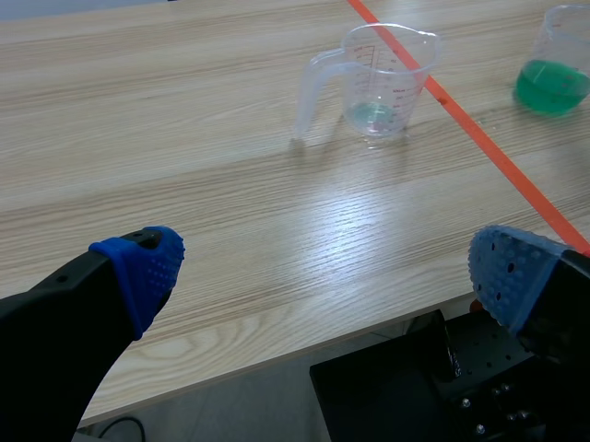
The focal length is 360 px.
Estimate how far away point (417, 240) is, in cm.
32.0
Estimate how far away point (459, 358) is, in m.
0.466
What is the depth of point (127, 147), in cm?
38.1
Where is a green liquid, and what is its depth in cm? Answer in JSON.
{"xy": [549, 87], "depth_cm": 40.2}
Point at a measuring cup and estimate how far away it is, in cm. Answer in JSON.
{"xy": [382, 87], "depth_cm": 33.6}
